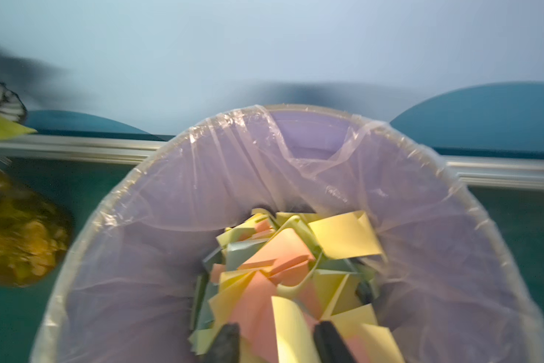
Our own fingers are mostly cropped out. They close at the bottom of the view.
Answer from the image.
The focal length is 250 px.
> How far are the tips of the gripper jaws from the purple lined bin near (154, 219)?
About 13.5 centimeters.
